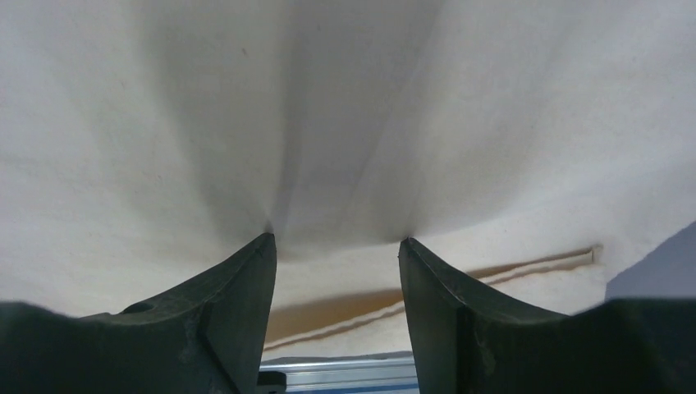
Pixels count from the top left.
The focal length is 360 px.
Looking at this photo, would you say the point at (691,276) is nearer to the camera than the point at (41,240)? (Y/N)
N.

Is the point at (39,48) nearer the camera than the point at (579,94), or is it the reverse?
The point at (39,48).

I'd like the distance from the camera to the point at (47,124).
~9.7 cm.

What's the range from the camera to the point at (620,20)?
~9.9 cm.

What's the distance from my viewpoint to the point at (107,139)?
~10.3 cm.

